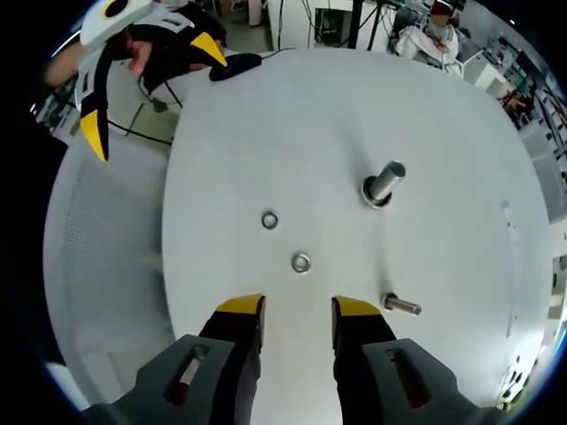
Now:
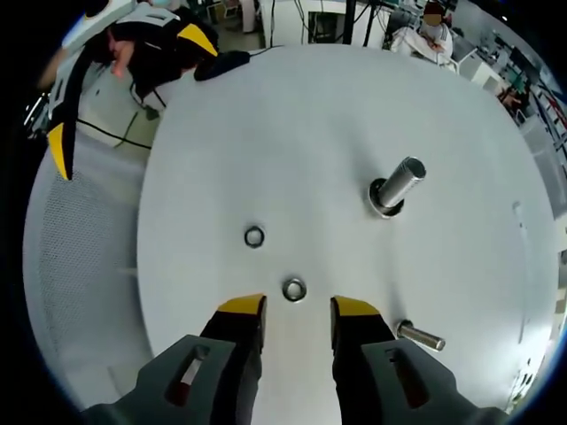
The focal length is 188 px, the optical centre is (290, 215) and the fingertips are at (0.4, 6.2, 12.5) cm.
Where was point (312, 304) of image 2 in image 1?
[314, 275]
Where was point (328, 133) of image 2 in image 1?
[331, 135]
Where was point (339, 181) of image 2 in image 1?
[339, 177]
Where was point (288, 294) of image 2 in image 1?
[296, 266]
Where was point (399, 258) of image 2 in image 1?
[386, 242]
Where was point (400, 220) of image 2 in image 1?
[389, 210]
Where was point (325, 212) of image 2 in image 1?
[327, 202]
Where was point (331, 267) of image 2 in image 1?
[330, 247]
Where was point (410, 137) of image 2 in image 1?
[404, 138]
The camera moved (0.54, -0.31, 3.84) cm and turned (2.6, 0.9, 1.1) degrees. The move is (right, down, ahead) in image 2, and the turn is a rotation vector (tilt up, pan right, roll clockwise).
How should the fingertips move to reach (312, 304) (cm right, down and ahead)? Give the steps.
Same point in image 1: (314, 275)
Lens distortion: too large to triangulate
Depth ≈ 13.6 cm
Right of the camera ≈ 1.7 cm
Down from the camera ≈ 7.0 cm
Offset = (right, down, depth) − fingertips = (1.7, 7.0, 13.6) − (0.4, 6.2, 12.5) = (1.3, 0.8, 1.1) cm
Is that point where the fingertips would close? maybe
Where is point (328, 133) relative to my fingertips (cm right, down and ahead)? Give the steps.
Same point in image 1: (331, 135)
Lens distortion: small
With the camera's turn undone = (331, 135) rotated by (-2.6, -0.9, -1.1) degrees = (326, 144)
Parallax in y = 144 − 133 = 11 px
Pixels from centre = 144 − 215 = -71 px
Depth = (focal length × move down − pixels from centre × move ahead) / parallax = (188 × (-0.31) − (-71) × 3.84) / 11 = (-58.28 − (-272.64)) / 11 = 214.36 / 11 = 19.5 cm
Right of the camera ≈ 4.2 cm
Down from the camera ≈ -9.3 cm
Offset = (right, down, depth) − fingertips = (4.2, -9.3, 19.5) − (0.4, 6.2, 12.5) = (3.8, -15.5, 7.0) cm
Is that point where the fingertips would close? no
